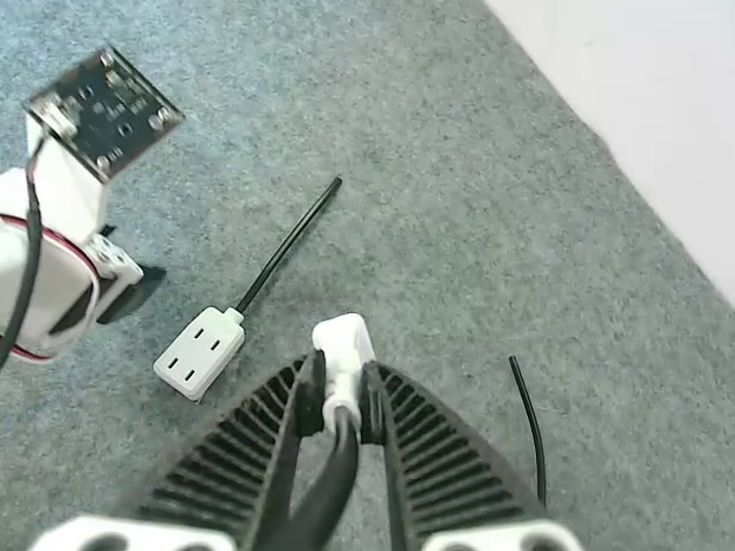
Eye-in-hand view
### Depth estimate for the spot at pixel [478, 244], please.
398 mm

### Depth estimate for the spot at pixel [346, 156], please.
410 mm

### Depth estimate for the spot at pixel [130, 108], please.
190 mm

